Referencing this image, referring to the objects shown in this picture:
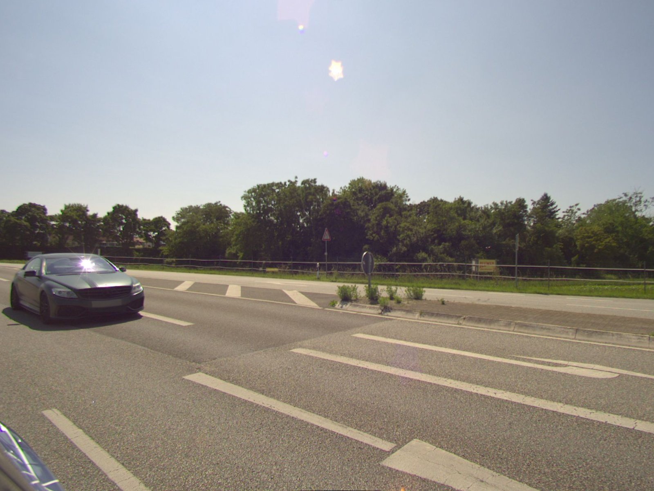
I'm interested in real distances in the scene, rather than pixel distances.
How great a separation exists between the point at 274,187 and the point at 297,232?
793 centimetres

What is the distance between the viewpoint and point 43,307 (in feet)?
31.0

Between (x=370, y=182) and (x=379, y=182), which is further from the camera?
(x=370, y=182)

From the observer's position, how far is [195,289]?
16.3m

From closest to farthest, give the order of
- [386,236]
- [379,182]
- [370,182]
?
1. [386,236]
2. [379,182]
3. [370,182]

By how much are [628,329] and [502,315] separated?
2103 millimetres

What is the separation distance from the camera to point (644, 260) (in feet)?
254

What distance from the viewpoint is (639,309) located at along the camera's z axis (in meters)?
11.5

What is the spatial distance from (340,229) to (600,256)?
137 feet

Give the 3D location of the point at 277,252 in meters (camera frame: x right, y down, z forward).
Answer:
(-8.05, 1.09, 66.40)

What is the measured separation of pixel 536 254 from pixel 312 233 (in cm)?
3442

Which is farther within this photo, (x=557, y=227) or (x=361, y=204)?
(x=557, y=227)

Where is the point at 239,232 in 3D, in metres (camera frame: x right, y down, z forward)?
(-14.84, -2.21, 69.73)

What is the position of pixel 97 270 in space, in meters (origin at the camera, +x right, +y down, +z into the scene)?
(-6.12, 0.63, 11.07)

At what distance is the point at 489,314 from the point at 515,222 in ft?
194

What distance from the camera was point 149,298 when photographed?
1317 centimetres

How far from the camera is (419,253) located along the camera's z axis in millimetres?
53290

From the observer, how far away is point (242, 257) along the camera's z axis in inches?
3009

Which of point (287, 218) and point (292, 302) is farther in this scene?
point (287, 218)

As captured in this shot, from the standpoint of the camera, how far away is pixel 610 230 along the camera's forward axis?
254 ft

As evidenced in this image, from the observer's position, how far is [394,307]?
9475 mm

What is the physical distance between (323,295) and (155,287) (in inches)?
305

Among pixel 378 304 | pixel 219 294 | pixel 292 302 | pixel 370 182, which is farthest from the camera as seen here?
pixel 370 182
